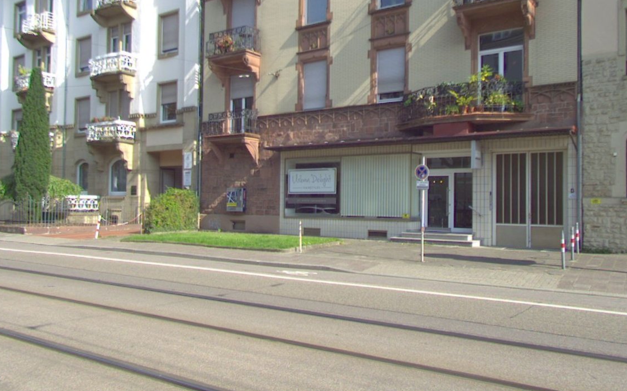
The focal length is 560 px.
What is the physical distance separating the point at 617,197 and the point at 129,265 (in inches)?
544

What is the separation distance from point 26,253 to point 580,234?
16461 mm

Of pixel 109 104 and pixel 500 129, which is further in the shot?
pixel 109 104

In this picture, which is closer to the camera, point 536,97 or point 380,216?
point 536,97

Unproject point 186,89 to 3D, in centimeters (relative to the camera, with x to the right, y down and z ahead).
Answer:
(-611, -498, 2661)

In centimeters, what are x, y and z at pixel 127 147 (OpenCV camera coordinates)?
(-961, -241, 2848)

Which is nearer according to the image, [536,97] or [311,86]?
[536,97]

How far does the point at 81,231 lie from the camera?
25344mm

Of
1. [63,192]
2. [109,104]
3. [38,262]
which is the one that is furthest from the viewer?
[109,104]

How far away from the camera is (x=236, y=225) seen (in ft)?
82.5

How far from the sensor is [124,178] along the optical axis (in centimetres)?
3013

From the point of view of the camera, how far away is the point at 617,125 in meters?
16.6

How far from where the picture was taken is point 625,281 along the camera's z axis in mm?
12088

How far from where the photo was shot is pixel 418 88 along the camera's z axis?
66.0ft

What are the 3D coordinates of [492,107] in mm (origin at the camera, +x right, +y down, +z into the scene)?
(5822, -2795, 18228)

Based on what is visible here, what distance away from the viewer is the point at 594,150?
666 inches

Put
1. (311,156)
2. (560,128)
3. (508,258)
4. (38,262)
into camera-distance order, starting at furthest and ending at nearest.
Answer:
(311,156), (560,128), (508,258), (38,262)

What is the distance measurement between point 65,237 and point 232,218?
7.15 m

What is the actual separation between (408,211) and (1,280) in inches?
540

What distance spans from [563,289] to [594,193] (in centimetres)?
651

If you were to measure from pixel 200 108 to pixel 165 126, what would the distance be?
2.09 meters

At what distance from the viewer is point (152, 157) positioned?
28678mm

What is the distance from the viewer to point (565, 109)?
684 inches
